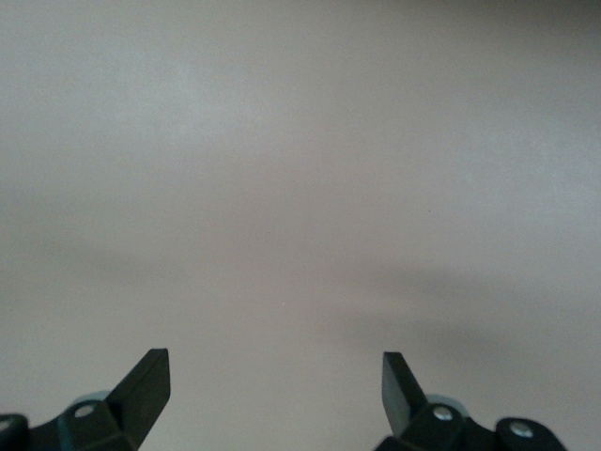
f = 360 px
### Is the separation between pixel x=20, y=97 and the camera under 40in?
Yep

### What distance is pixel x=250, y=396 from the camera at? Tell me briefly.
The camera is separated from pixel x=250, y=396 by 539mm.

